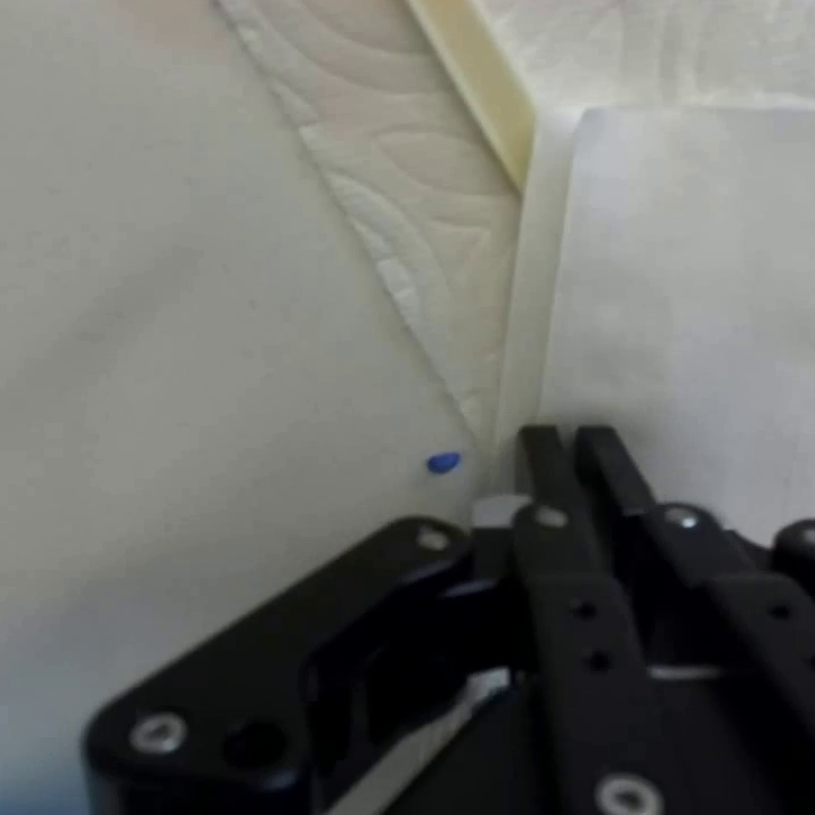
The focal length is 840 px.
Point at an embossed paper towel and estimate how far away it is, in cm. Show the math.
Position in the image: (335, 43)
Endpoints: (350, 219), (483, 142)
Apparent size = √((483 - 350)² + (219 - 142)²) = 154 px
Real size ≈ 2.7 cm
Depth = focal length · real size / apparent size = 840 · 2.7 / 154 = 14.7 cm
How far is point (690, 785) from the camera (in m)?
0.079
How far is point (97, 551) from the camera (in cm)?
18.6
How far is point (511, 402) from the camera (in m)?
0.170
